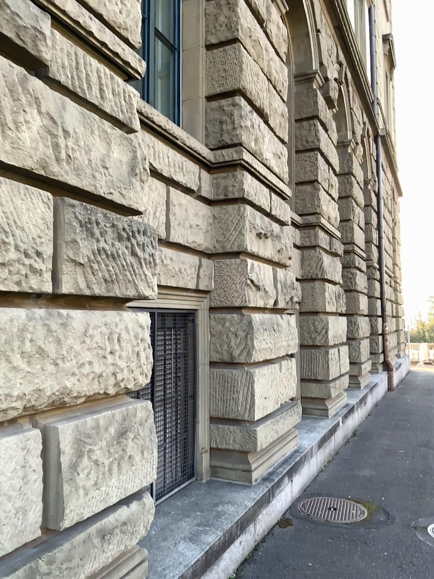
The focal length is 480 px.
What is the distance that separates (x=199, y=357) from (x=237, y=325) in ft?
1.49

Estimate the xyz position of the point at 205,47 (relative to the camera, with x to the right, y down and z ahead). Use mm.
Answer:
(-99, -2245, 4582)

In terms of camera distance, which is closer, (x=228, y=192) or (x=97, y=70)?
(x=97, y=70)

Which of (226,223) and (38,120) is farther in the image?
(226,223)

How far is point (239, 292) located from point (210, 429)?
4.24ft

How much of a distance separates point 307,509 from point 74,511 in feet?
9.54

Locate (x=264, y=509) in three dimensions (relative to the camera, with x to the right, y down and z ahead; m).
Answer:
(0.41, 1.90, 4.04)

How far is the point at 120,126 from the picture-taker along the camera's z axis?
273 cm

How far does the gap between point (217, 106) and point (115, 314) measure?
2766 millimetres

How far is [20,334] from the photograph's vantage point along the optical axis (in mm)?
1877

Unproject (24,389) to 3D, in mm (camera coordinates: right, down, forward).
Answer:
(-758, 419, 1906)

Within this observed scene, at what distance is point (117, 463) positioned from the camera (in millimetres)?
2396

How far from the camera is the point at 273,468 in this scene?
4668 mm

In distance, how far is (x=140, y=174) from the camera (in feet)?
9.43

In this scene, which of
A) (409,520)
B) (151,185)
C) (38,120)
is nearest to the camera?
(38,120)

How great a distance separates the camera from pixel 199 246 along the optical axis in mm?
4266

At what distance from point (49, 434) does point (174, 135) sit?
108 inches

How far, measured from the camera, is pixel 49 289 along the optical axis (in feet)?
6.80

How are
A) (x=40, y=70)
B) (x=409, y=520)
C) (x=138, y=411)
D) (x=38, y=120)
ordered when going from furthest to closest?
(x=409, y=520) → (x=138, y=411) → (x=40, y=70) → (x=38, y=120)

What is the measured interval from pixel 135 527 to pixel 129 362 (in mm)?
855

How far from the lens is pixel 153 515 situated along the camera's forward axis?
3.37 meters

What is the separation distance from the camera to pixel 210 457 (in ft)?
14.4

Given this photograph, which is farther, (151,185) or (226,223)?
(226,223)
